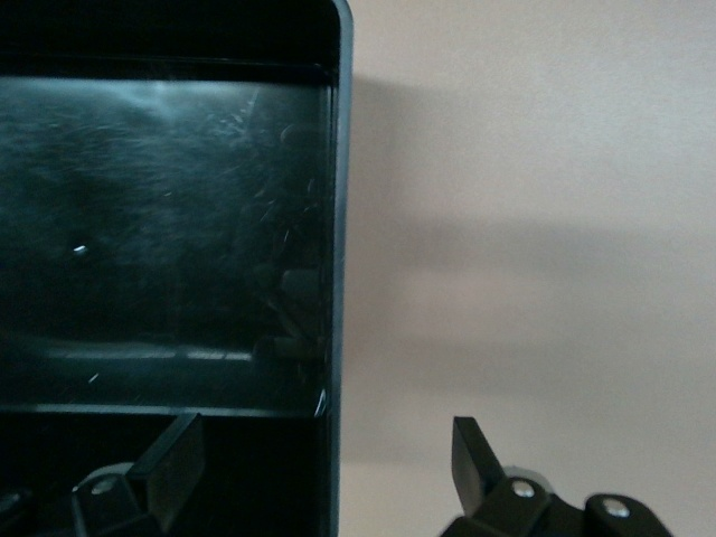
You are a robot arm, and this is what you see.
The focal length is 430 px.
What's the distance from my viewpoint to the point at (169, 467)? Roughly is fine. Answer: 124 mm from the camera.
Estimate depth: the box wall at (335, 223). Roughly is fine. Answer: Its depth is about 142 mm.
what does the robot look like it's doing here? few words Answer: lining up to grip the bin's edge
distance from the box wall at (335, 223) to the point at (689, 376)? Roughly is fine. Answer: Roughly 293 mm in a straight line.
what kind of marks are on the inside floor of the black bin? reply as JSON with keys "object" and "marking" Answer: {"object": "black bin", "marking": "light scratches and scuffs"}
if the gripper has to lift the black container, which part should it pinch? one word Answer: rim
